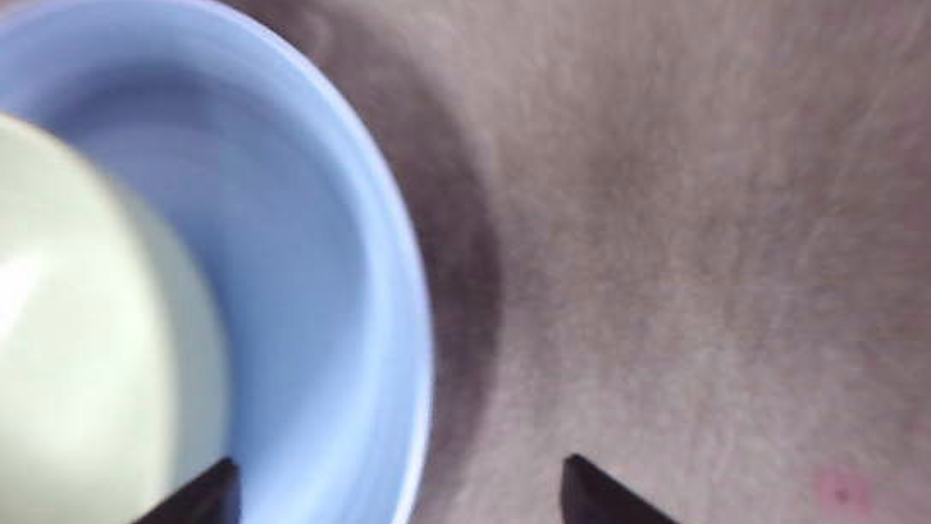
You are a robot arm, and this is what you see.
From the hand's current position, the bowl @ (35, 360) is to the left.
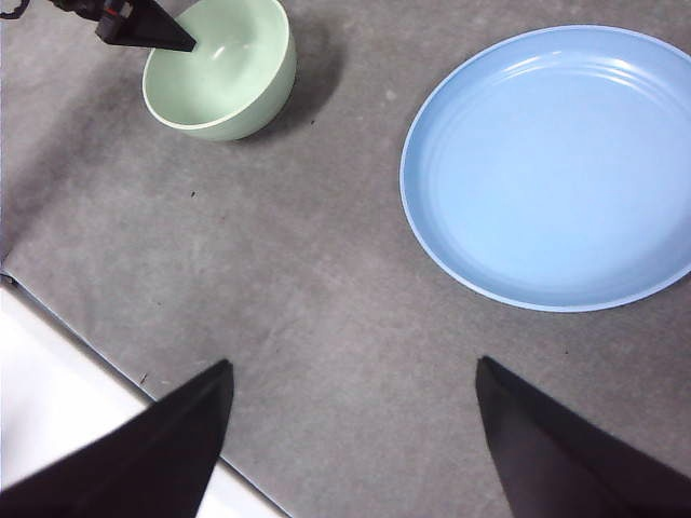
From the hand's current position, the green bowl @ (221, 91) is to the left.
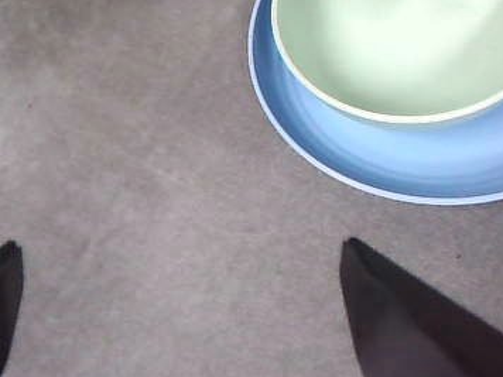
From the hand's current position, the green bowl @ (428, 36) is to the right.
